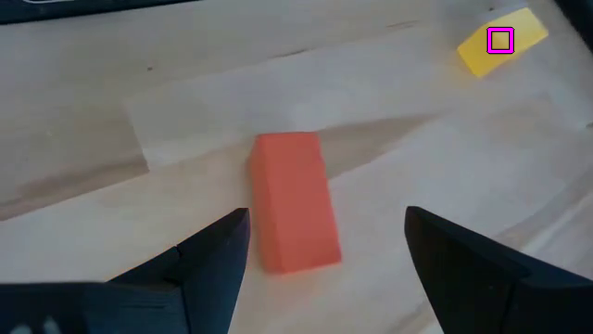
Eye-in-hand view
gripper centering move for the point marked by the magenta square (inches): right by 5.4, then up by 2.6
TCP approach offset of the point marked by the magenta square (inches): 5.8
